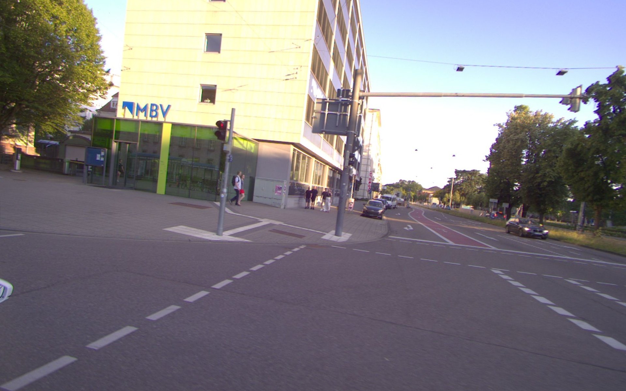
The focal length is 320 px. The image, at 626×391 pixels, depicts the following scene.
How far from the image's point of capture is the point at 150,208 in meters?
12.4

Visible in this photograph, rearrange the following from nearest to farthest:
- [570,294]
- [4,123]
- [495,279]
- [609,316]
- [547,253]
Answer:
[609,316] → [570,294] → [495,279] → [547,253] → [4,123]

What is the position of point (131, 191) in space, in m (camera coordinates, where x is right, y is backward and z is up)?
(-10.16, -17.85, 0.67)

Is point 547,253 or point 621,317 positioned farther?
point 547,253

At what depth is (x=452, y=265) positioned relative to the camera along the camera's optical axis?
983cm

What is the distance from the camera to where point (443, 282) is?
23.5ft

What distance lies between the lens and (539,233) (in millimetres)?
23842

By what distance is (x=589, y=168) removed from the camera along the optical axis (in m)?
39.3

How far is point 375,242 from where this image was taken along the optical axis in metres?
13.5

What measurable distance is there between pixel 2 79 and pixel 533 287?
87.0ft

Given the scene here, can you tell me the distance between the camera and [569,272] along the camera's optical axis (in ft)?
35.1

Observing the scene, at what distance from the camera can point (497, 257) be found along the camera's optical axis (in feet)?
41.5

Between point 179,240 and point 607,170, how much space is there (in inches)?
1849

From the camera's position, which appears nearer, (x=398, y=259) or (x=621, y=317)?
(x=621, y=317)

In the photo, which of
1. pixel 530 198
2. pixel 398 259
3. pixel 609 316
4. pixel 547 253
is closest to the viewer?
pixel 609 316

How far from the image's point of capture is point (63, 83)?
23989 mm

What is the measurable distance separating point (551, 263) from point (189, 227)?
13.3m

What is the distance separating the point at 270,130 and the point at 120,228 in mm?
13731

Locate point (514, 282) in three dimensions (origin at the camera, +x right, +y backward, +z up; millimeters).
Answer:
(5059, -8160, -1911)

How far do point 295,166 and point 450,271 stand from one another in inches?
629

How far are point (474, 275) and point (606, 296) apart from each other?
9.22 feet

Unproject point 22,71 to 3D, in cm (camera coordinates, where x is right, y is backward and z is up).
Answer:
(-1778, -1958, 778)

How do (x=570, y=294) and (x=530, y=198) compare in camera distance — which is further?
(x=530, y=198)
